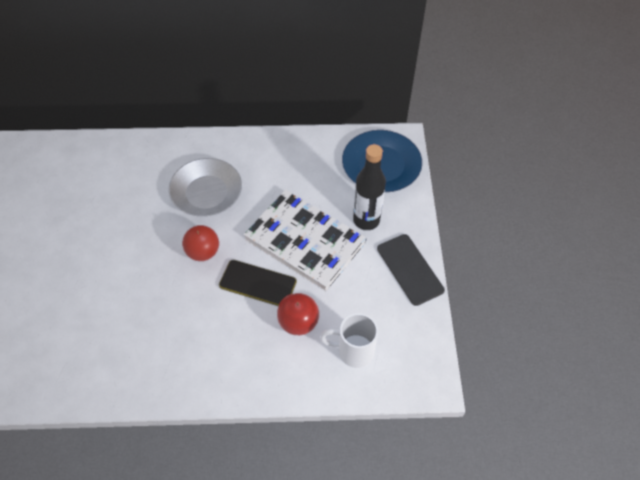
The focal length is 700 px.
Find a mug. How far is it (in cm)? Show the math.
Pixel: (356, 335)
Edges: (339, 354), (373, 320)
Size in pixels = sqrt((373 - 339)**2 + (354 - 320)**2) = 48 px
Physical size ~ 9.1 cm
Distance from the camera = focal length * physical size / size in pixels = 700 * 9.1 / 48 = 132.7 cm
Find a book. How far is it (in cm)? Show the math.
Pixel: (305, 239)
Edges: (264, 212), (347, 265)
Size in pixels = sqrt((347 - 264)**2 + (265 - 212)**2) = 98 px
Physical size ~ 21.9 cm
Distance from the camera = focal length * physical size / size in pixels = 700 * 21.9 / 98 = 156.4 cm
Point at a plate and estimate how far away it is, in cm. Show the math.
Pixel: (394, 160)
Edges: (344, 148), (420, 171)
Size in pixels = sqrt((420 - 344)**2 + (171 - 148)**2) = 79 px
Physical size ~ 18.4 cm
Distance from the camera = focal length * physical size / size in pixels = 700 * 18.4 / 79 = 163.0 cm
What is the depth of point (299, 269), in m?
1.426
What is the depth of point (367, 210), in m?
1.442
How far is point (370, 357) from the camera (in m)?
1.317
